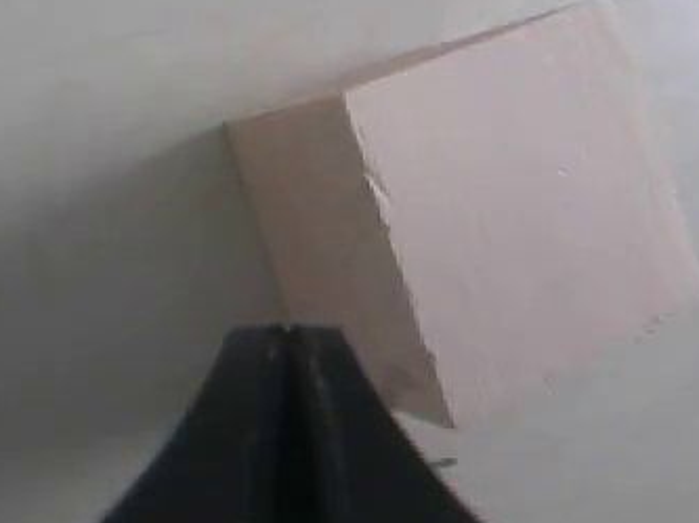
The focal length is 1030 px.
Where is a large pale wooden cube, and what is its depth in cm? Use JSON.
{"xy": [469, 208], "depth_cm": 23.3}
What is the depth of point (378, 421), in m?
0.094
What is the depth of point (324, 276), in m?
0.264
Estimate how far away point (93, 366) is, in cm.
27.7
